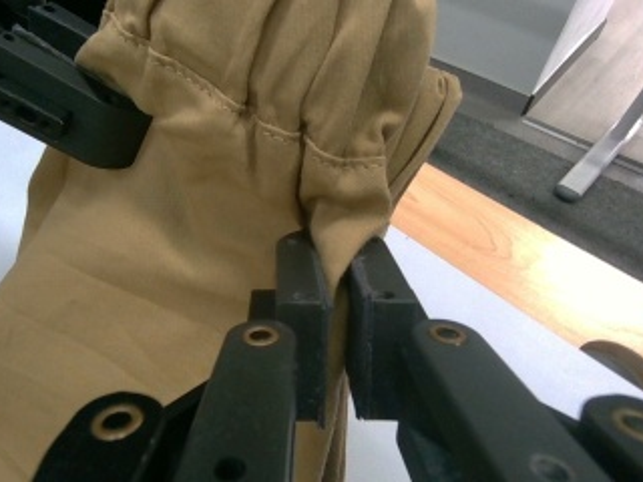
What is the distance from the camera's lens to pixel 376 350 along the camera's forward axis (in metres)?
0.08

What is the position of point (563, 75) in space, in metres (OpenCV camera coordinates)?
(0.843, -0.581, 1.591)

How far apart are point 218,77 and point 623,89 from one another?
187.0 cm

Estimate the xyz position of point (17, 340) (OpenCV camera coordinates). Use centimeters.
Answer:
(-8.3, 2.7, 11.1)

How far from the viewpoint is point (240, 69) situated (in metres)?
0.09

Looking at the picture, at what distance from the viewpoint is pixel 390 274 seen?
0.09m

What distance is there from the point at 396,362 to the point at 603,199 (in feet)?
4.54

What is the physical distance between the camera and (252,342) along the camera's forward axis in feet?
0.22

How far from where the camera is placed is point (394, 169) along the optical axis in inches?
4.09

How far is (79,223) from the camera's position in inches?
4.62

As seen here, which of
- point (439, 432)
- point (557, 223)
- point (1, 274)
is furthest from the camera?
point (557, 223)

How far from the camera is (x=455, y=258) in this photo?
12.93 inches

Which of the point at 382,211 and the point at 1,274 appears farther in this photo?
the point at 1,274

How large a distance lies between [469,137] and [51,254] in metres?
1.37

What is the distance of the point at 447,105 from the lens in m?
0.10

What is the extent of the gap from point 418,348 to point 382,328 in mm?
11

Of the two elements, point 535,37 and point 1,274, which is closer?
point 1,274

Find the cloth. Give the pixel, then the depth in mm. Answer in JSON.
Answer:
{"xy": [213, 189], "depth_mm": 102}
